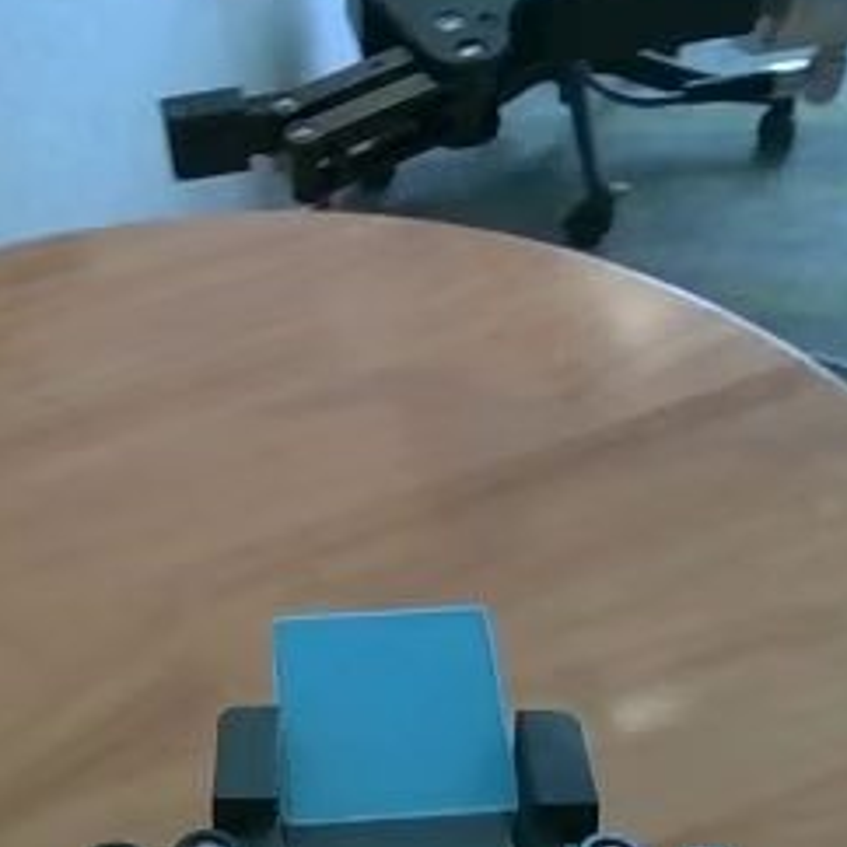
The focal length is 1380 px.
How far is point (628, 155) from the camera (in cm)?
198.9
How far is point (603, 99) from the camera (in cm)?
211.4
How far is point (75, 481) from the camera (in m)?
0.497
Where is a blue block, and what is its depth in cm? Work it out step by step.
Pixel: (393, 712)
Edge pixels: (284, 782), (511, 769)
Span in pixels = √((511 − 284)² + (782 − 769)²) = 227 px
Real span ≈ 2.8 cm
Distance = focal length × real span / span in pixels = 1380 × 2.8 / 227 = 17.0 cm
